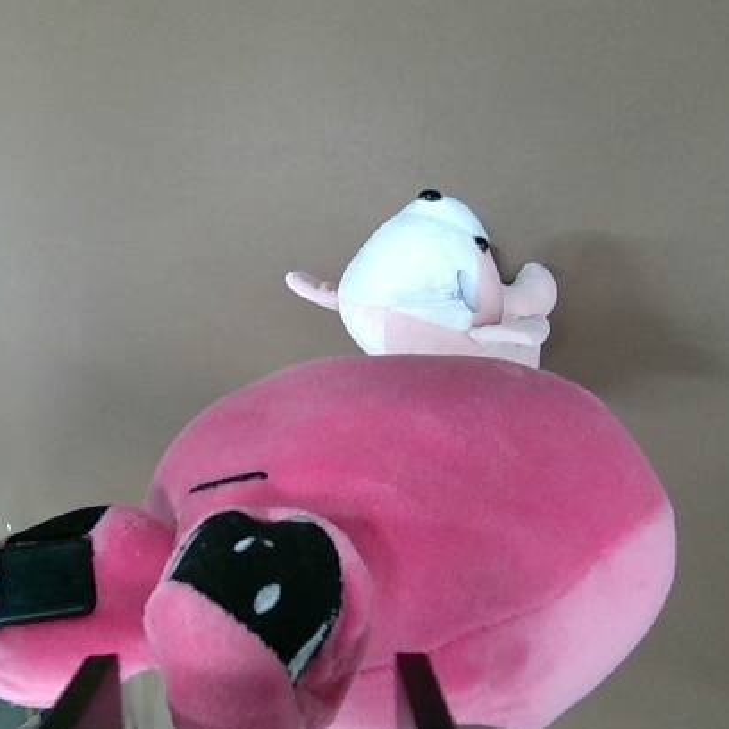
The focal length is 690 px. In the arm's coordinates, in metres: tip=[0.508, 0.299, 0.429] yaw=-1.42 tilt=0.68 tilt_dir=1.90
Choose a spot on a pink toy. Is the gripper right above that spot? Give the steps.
Pink toy: pixel (440, 483)
Going straight down, the gripper lands at: (255, 681)
Gap right in the image ≈ 0.017 m
Gap up in the image ≈ 0.037 m
Image right, in the arm's axes = (cos(yaw), sin(yaw)) = (cos(-1.42), sin(-1.42)) = (0.150, -0.989)
Image up, in the arm's axes = (-sin(yaw), cos(yaw)) = (0.989, 0.150)
Move = gap right * image right + gap up * image up = 0.017 * (0.150, -0.989) + 0.037 * (0.989, 0.150) = (0.039, -0.011) m
Target = tip + move = (0.508, 0.299) + (0.039, -0.011) = (0.547, 0.288) m
Distance to move = sqrt(0.039^2 + (-0.011)^2) = 0.041 m
Lined up (within 0.02 m)? 0.041 >= 0.02, so no
